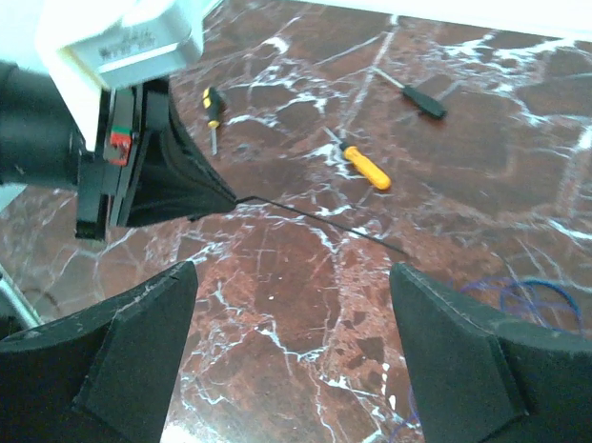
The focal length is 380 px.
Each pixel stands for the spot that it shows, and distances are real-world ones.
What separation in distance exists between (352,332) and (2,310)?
1.577ft

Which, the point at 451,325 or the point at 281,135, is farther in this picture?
the point at 281,135

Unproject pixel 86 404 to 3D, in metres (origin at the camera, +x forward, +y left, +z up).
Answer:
(0.070, 0.040, -0.035)

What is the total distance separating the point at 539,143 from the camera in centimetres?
42.0

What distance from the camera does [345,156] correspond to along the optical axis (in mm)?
477

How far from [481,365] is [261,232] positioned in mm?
402

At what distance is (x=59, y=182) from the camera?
186 mm

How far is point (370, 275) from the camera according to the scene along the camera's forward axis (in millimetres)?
398

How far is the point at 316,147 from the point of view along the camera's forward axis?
0.515m

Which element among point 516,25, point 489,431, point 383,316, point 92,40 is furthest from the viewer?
point 516,25

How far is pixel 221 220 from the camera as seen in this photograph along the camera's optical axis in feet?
1.629

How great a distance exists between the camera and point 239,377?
0.382 metres

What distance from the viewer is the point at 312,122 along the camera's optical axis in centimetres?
54.1

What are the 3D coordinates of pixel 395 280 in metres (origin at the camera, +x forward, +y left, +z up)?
(0.139, -0.037, -0.022)

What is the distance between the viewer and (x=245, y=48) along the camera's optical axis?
0.691 meters

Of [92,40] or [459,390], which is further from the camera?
[92,40]

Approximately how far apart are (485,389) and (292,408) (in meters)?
0.319

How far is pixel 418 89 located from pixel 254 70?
288 millimetres

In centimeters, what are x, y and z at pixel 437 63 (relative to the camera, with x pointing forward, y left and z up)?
(53.1, -20.1, 22.6)

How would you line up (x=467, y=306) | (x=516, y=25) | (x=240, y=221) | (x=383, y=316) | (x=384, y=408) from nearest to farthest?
(x=467, y=306), (x=384, y=408), (x=383, y=316), (x=240, y=221), (x=516, y=25)

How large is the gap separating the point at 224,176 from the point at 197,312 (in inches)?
7.84

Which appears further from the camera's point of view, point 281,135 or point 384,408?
point 281,135

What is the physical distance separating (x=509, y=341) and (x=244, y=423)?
1.149 feet
